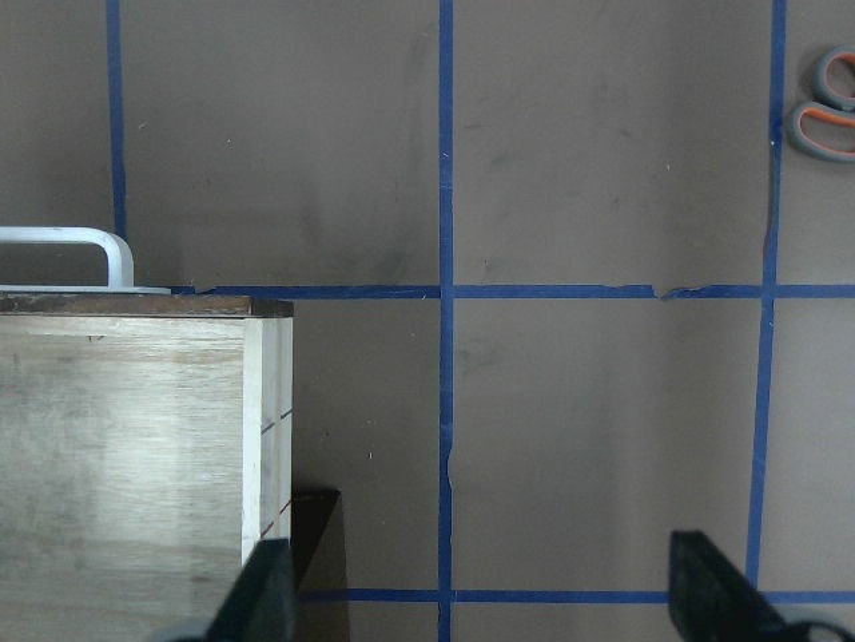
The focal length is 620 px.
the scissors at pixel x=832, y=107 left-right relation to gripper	Right
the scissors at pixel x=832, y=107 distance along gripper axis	29.9 cm
